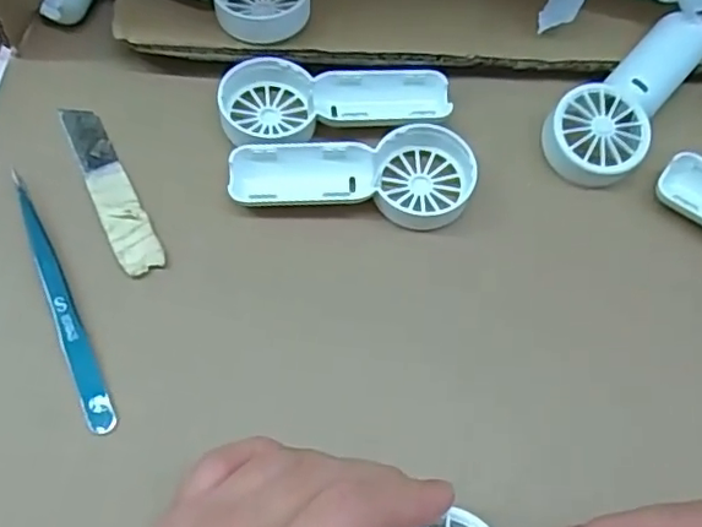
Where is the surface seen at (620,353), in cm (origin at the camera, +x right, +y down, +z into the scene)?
(12.1, 4.1, 31.1)

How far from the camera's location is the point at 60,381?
0.902 ft

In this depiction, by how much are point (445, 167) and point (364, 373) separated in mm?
108

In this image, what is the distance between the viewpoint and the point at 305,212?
324mm

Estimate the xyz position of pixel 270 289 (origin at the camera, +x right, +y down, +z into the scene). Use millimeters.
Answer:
(-36, 12, 307)

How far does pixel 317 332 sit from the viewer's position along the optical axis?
303 millimetres

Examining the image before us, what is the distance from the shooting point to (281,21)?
342mm

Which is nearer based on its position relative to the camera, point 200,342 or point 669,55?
point 200,342

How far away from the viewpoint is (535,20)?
1.158 feet

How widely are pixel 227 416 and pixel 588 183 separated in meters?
0.200

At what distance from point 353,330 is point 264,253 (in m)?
0.054

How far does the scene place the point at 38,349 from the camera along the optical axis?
280mm

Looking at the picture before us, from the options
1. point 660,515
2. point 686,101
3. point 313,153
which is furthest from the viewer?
point 686,101

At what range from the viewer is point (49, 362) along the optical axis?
278 mm

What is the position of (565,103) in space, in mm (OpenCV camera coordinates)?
(104, -77, 334)

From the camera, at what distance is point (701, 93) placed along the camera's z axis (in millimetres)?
366

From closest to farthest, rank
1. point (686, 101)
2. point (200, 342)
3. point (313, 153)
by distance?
point (200, 342), point (313, 153), point (686, 101)

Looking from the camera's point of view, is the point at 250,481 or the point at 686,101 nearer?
the point at 250,481

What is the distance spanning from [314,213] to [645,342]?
16.2 centimetres

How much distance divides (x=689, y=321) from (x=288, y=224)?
19.1 cm

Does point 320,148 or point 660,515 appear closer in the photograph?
point 660,515

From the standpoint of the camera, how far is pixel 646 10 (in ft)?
1.184

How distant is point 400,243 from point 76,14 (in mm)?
207
